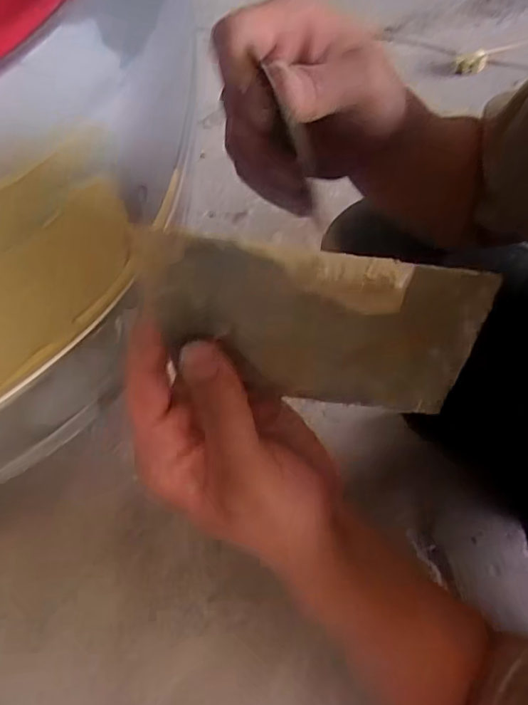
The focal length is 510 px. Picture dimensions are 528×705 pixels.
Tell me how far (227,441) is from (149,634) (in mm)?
642

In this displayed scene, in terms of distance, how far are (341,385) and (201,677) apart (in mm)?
643

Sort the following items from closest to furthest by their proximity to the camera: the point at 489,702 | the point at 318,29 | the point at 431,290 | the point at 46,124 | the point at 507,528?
the point at 431,290 → the point at 318,29 → the point at 489,702 → the point at 46,124 → the point at 507,528

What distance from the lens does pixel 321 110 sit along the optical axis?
24.2 cm

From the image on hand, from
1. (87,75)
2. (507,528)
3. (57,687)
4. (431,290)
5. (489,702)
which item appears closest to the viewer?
(431,290)

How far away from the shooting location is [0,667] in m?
0.70

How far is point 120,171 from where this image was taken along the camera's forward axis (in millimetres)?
421

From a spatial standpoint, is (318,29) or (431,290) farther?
(318,29)

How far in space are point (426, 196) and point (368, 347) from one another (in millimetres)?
315

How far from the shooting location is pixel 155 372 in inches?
8.62

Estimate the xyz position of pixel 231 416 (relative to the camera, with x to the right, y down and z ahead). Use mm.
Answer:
(-14, 27, 216)

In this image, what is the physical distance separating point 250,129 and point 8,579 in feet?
2.53

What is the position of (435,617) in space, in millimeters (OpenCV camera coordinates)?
(121, 188, 362)

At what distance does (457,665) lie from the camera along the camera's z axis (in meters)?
0.34

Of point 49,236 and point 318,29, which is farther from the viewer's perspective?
point 49,236

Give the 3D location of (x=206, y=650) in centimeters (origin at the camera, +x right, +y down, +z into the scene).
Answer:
(-8.0, 41.6, 71.5)

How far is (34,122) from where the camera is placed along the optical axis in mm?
345

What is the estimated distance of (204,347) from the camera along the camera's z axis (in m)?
0.22

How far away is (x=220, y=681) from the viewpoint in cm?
69.6

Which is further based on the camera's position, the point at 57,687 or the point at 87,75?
the point at 57,687

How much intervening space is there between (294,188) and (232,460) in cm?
13.2

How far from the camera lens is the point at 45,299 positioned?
0.39 meters

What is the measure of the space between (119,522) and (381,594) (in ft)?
1.65
